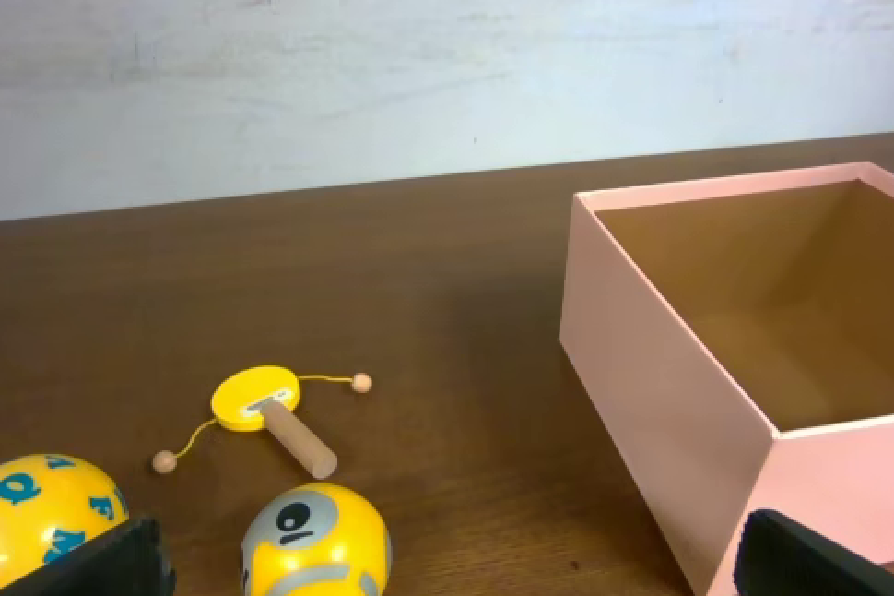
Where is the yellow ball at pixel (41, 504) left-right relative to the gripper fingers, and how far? left 15.7 cm
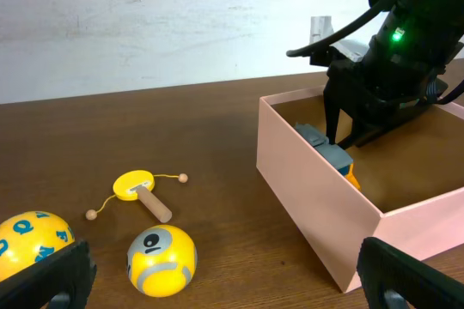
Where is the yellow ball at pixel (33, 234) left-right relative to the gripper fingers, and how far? left 15.7 cm
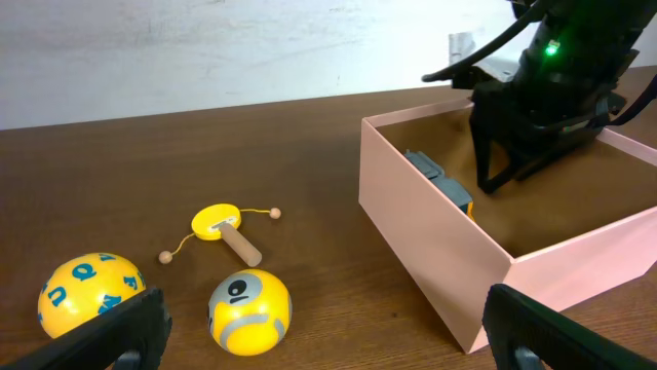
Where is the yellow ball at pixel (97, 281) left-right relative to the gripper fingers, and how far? left 15.7 cm
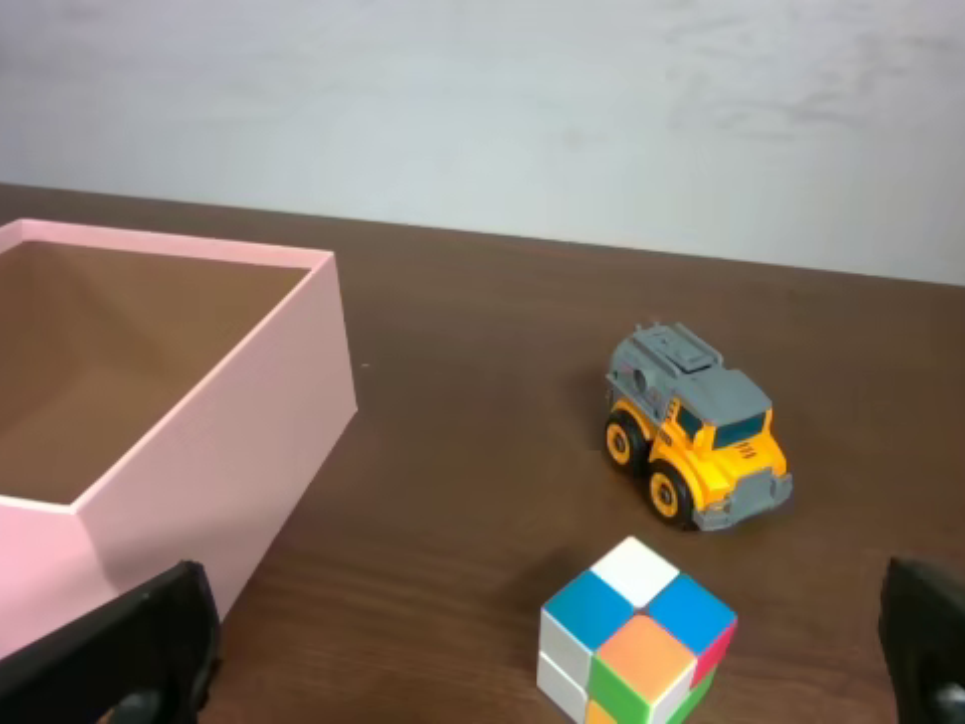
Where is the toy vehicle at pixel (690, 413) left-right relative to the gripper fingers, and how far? right 7.4 cm
